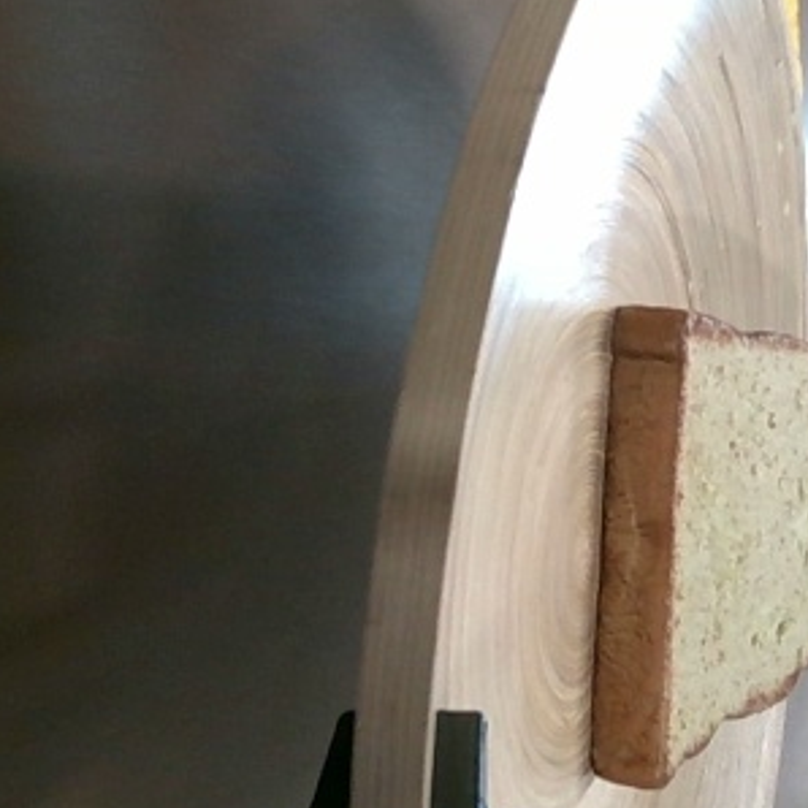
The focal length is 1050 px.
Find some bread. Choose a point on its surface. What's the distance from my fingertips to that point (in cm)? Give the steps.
Where the fingertips would meet: pixel (411, 772), depth ≈ 16.4 cm
Bread: pixel (728, 527), depth ≈ 25.2 cm
Forward = object depth − fingertip depth = 25.2 − 16.4 = 8.8 cm
Right of the fingertips ≈ 7.0 cm
Down from the fingertips ≈ -2.6 cm
Distance = √(forward² + right² + down²) = √(8.8² + 7.0² + (-2.6)²) = 11.5 cm
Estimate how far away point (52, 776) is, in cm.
19.9
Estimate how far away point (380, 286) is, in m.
0.280
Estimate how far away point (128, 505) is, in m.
0.208
